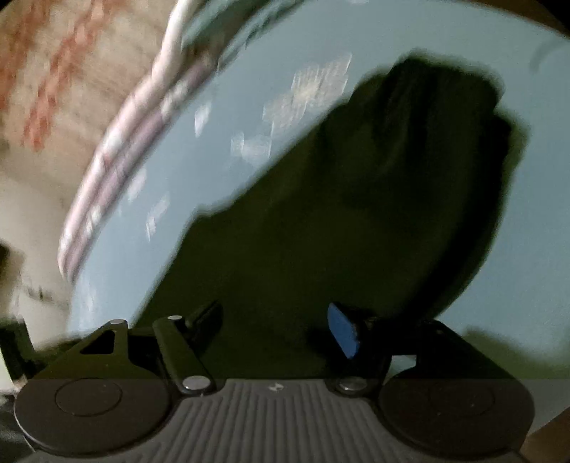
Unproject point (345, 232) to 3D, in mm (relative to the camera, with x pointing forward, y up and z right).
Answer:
(184, 9, 48)

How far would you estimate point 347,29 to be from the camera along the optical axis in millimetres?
343

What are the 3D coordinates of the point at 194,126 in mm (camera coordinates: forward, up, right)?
(625, 311, -221)

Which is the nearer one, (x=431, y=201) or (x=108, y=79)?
(x=431, y=201)

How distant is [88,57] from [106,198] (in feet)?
5.609

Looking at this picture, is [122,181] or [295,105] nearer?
[295,105]

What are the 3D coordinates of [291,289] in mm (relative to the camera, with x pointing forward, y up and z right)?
(204, -35, 10)

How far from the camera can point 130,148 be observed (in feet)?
3.132

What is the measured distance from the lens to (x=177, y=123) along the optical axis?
80.2cm

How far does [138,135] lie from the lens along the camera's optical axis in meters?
0.929

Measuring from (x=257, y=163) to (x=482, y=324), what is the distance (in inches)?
12.25

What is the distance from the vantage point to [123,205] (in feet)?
2.906

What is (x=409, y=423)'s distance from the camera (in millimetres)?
38

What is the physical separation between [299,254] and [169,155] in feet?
2.070

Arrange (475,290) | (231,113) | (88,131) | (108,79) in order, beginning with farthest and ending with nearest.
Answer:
(88,131), (108,79), (231,113), (475,290)

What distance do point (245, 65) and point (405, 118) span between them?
2.041 ft

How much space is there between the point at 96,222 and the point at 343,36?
1.335 metres

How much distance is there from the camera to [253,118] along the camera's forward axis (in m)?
0.412

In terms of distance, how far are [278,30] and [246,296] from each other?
0.755 m

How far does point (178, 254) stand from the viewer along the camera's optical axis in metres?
0.355

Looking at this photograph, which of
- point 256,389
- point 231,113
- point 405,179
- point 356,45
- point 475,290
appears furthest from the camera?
point 231,113

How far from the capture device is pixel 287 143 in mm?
316

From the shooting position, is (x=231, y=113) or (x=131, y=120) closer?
(x=231, y=113)
